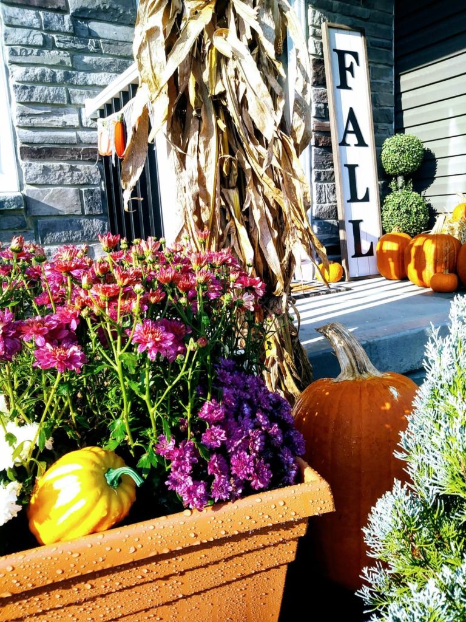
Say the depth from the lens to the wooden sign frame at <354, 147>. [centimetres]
358.9 centimetres
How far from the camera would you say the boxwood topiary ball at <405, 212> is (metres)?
3.808 metres
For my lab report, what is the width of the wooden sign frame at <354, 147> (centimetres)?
22.8 centimetres
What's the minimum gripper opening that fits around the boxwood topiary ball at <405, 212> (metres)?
0.288 metres
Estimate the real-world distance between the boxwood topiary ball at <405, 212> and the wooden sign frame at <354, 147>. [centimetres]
51.9 centimetres
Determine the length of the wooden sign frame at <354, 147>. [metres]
1.399 metres
